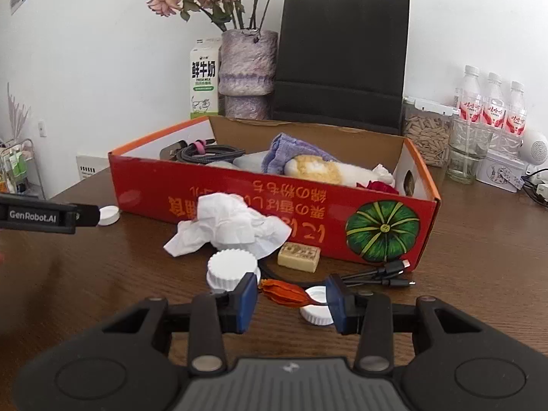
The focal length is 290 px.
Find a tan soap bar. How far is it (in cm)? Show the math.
Location: (299, 257)
Edge pixels: (278, 253), (319, 261)
Size in the image = sqrt((319 - 278)^2 + (261 - 253)^2) = 42 px
Actual size: about 3.4 cm
Depth = focal length * actual size / size in the image = 290 * 3.4 / 42 = 23.5 cm
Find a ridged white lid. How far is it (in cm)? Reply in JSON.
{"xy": [232, 271], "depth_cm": 19.8}
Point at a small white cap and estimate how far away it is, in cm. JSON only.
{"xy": [317, 309], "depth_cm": 18.0}
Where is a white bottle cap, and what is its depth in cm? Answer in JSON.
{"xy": [108, 215], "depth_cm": 26.7}
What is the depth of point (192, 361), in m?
0.06
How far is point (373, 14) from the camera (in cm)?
42.0
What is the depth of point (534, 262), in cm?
24.4
